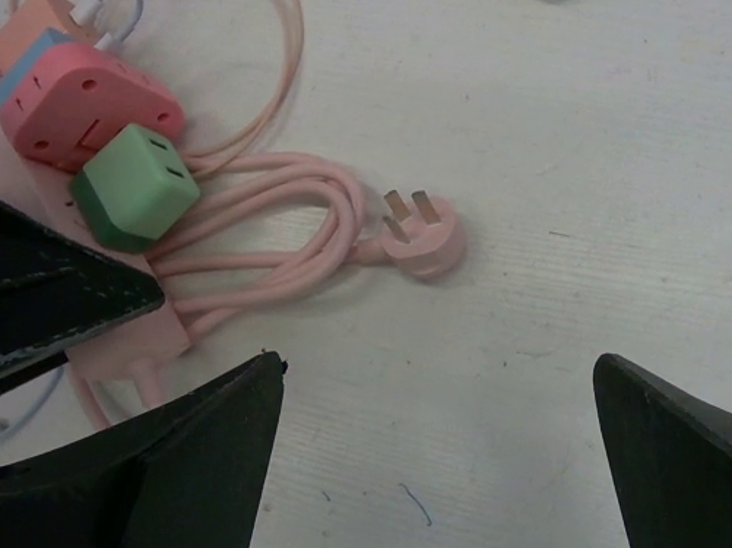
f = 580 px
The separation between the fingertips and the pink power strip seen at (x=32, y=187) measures 21 centimeters.
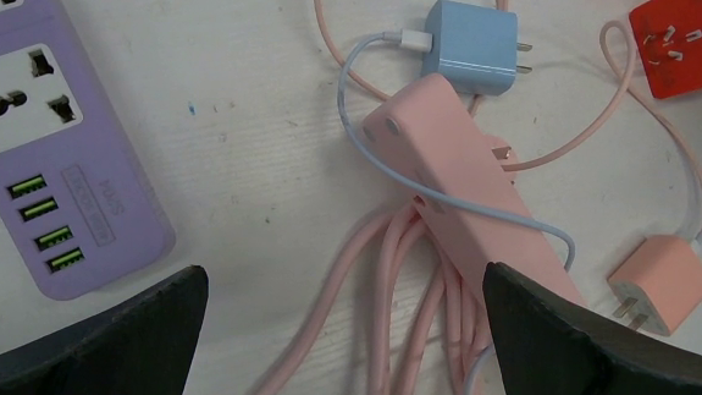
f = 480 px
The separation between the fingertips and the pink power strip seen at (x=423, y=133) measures 6 centimeters.
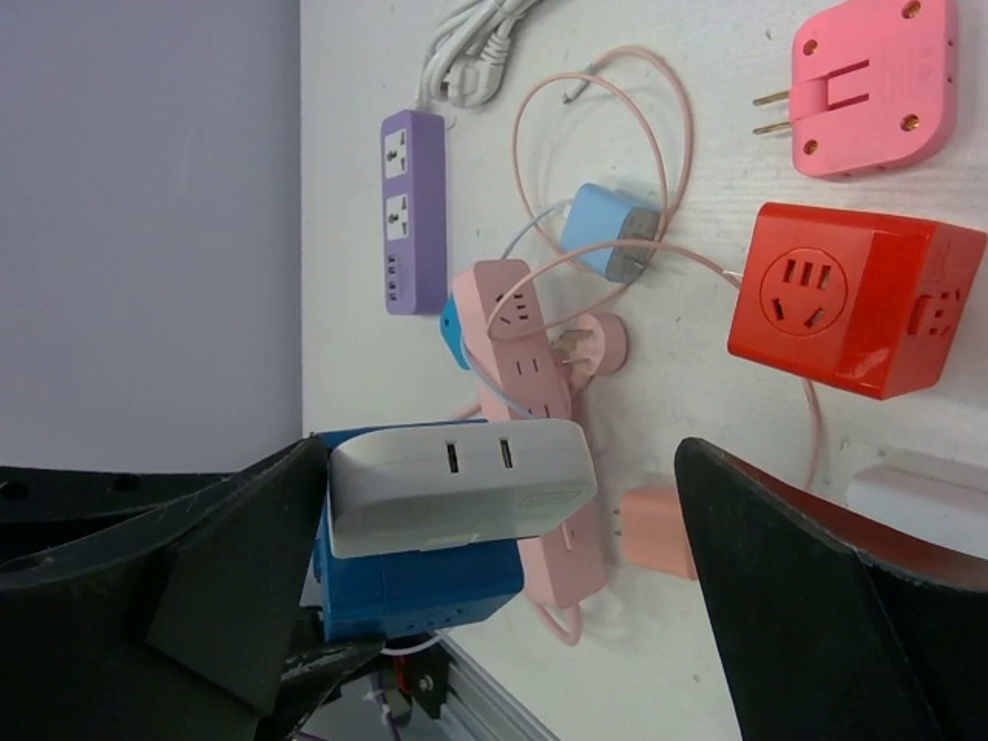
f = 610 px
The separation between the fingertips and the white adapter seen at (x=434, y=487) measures 2 centimeters.
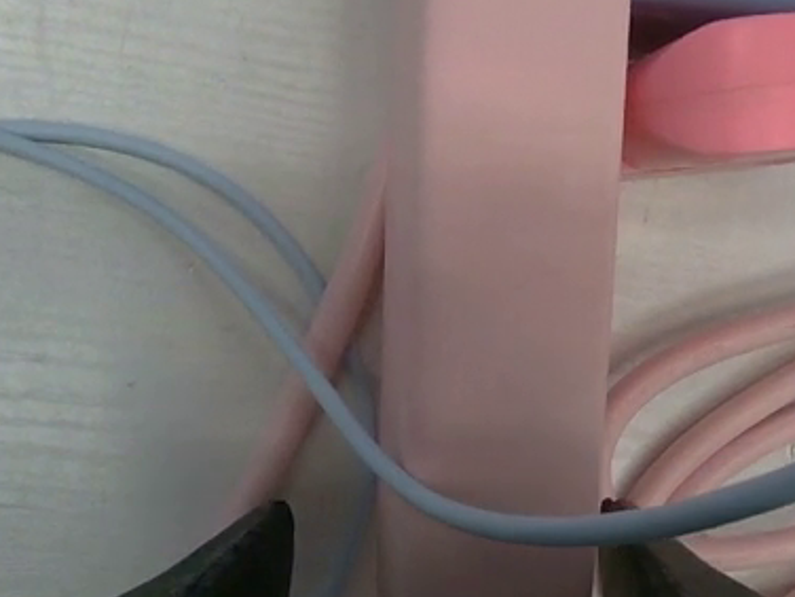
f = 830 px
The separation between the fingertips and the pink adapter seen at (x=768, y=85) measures 9 centimeters.
